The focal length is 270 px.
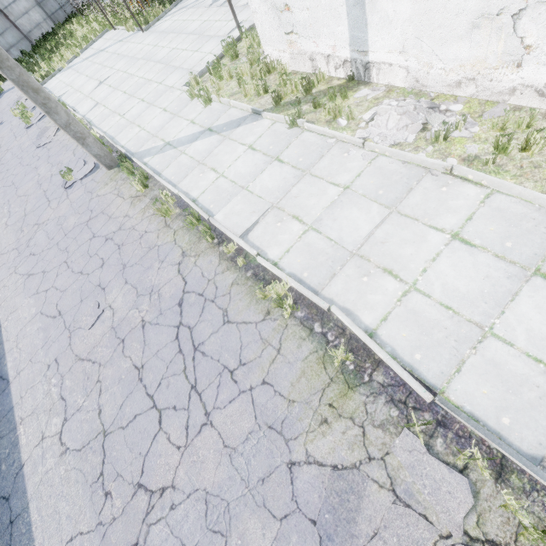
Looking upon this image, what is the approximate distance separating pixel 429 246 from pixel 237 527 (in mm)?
4527

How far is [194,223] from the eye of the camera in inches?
239

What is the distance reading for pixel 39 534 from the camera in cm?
414

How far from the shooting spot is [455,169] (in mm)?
4391

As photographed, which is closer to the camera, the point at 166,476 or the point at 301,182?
the point at 166,476

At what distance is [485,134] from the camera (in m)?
4.62

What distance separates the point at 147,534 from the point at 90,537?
3.22ft

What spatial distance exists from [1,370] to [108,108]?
10.6 metres

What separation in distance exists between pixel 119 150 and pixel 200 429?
8.54 metres

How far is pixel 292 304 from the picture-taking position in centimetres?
412

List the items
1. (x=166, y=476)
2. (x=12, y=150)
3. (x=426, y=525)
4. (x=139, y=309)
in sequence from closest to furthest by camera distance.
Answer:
(x=426, y=525), (x=166, y=476), (x=139, y=309), (x=12, y=150)

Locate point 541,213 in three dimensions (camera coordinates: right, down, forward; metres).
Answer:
(3.68, -0.81, 3.75)

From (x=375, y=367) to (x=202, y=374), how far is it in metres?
2.65

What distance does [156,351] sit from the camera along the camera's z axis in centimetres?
494

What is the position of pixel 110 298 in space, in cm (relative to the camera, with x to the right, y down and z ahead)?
(-359, 56, 602)

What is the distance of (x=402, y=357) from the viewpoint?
11.6 feet

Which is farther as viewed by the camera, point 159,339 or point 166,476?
point 159,339

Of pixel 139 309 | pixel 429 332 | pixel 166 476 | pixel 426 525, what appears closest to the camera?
pixel 426 525

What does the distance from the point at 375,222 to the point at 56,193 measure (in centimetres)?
1063

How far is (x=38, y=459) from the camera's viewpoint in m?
4.75

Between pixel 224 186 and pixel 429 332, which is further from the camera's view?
pixel 224 186

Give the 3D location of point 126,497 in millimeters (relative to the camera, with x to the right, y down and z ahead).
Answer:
(-2110, 3242, 3938)

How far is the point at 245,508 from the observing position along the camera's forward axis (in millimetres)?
3379
